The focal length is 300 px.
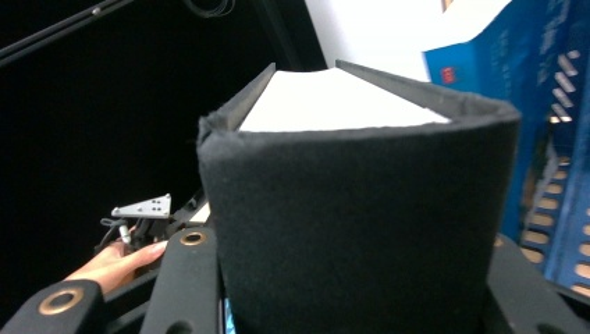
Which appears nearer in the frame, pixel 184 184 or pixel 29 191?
pixel 29 191

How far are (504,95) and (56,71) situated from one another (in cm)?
128.1

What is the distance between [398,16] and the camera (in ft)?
4.700

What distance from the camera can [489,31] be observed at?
0.176m

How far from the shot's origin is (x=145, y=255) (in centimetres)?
42.2

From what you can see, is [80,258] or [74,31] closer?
[74,31]

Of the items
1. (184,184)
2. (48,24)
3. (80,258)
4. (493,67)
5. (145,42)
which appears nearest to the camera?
(493,67)

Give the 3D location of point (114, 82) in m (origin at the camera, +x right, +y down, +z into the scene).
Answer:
(-0.700, -0.328, 1.172)

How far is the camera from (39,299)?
61 millimetres

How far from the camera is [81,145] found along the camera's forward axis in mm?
1104

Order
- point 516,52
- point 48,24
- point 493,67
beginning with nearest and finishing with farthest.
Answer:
point 493,67
point 516,52
point 48,24

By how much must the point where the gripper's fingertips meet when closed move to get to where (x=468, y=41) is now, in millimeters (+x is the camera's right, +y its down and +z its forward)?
(89, -77, 56)

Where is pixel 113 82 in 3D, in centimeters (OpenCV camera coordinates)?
(-70.2, -32.6, 116.6)

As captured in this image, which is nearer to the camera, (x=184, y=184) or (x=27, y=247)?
(x=27, y=247)

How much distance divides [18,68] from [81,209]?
19.96 inches

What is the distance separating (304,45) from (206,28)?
1.642 ft

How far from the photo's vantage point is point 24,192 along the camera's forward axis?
0.986 meters

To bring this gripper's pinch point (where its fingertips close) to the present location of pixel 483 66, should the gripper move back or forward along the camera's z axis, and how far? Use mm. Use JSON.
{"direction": "forward", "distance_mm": 69}

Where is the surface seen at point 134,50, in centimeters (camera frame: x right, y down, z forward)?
(-64.9, -47.1, 121.9)

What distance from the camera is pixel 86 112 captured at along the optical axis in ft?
3.624

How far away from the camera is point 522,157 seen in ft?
0.890

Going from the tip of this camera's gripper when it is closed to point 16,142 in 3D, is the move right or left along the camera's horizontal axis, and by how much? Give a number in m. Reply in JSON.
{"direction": "left", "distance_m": 0.898}

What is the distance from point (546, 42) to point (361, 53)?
1.484 meters

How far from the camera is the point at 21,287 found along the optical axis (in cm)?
100.8

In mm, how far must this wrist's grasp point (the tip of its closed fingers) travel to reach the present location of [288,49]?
1635

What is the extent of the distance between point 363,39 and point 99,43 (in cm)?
120.1

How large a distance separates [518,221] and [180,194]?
1473 millimetres
